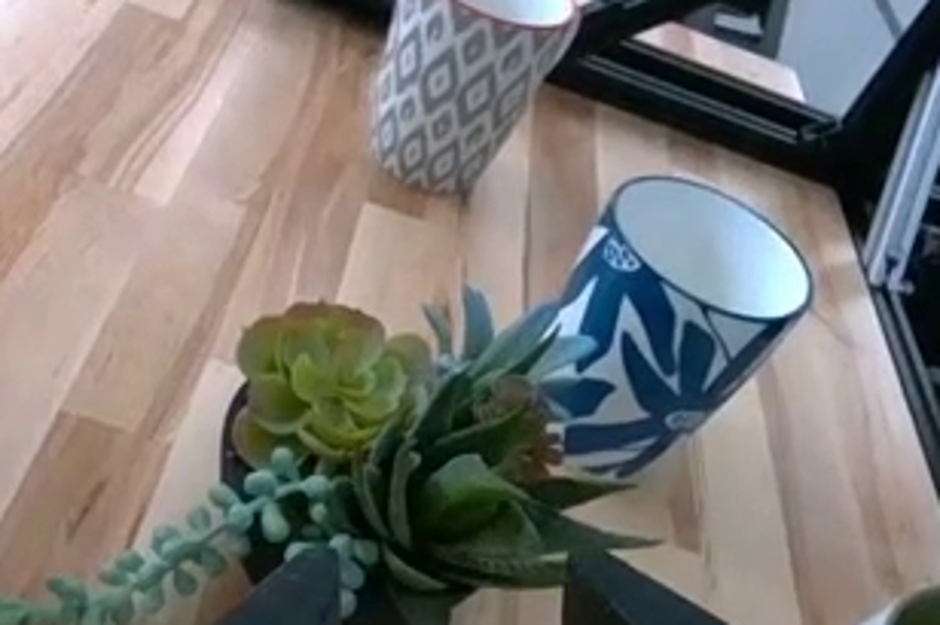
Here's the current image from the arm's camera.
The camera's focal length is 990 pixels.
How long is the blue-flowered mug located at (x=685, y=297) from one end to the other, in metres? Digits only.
0.11
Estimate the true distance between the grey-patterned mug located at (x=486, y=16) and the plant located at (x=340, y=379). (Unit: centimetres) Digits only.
23
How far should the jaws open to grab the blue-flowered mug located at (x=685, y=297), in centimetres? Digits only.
8
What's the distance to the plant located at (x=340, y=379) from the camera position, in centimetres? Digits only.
31
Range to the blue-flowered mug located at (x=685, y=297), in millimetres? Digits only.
346
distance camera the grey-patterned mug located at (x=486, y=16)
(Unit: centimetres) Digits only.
45
